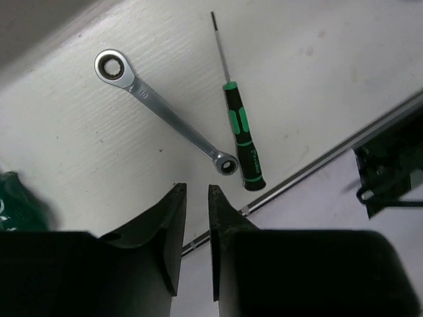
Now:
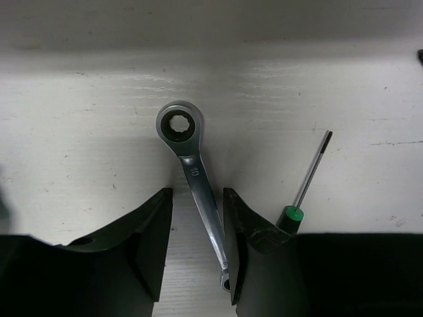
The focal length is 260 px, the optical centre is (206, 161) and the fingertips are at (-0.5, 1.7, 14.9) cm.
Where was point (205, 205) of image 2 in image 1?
[171, 119]
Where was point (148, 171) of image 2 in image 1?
[117, 115]
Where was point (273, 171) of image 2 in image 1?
[196, 63]
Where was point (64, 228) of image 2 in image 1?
[90, 195]
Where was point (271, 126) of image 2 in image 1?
[172, 32]
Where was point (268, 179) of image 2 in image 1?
[197, 71]
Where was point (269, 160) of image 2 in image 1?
[188, 57]
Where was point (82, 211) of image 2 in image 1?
[93, 173]
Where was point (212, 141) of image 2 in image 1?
[142, 66]
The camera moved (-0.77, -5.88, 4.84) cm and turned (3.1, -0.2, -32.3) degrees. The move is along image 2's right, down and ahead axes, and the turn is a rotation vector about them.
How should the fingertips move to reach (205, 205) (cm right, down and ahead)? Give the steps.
Match in image 1: (171, 119)
Lens distortion: small
Without the rotation = (171, 119) rotated by (-3.1, 0.2, 32.3) degrees = (196, 121)
Shift in y = 121 - 205 = -84 px
Pixels from centre = 121 - 161 = -40 px
Depth = (focal length * move down - pixels from centre * move ahead) / shift = (260 * (-5.88) - (-40) * 4.84) / (-84) = (-1528.8 - (-193.6)) / (-84) = -1335.2 / (-84) = 15.9 cm
Right of the camera = (x - centre x) * depth / focal length = (205 - 206) * 15.9 / 260 = -0.1 cm
Down from the camera = (y - centre y) * depth / focal length = (205 - 161) * 15.9 / 260 = 2.7 cm
From the fingertips = (right, down, depth) - fingertips = (-0.1, 2.7, 15.9) - (-0.5, 1.7, 14.9) = (0.4, 1.0, 1.0) cm
Between the fingers? maybe
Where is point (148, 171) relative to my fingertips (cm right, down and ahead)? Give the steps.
Match in image 1: (117, 115)
Lens distortion: small
Without the rotation = (117, 115) rotated by (-3.1, 0.2, 32.3) degrees = (153, 89)
Shift in y = 89 - 171 = -82 px
Pixels from centre = 89 - 161 = -72 px
Depth = (focal length * move down - pixels from centre * move ahead) / shift = (260 * (-5.88) - (-72) * 4.84) / (-82) = (-1528.8 - (-348.48)) / (-82) = -1180.32 / (-82) = 14.4 cm
Right of the camera = (x - centre x) * depth / focal length = (148 - 206) * 14.4 / 260 = -3.2 cm
Down from the camera = (y - centre y) * depth / focal length = (171 - 161) * 14.4 / 260 = 0.6 cm
From the fingertips = (right, down, depth) - fingertips = (-3.2, 0.6, 14.4) - (-0.5, 1.7, 14.9) = (-2.7, -1.1, -0.5) cm
Between the fingers? maybe
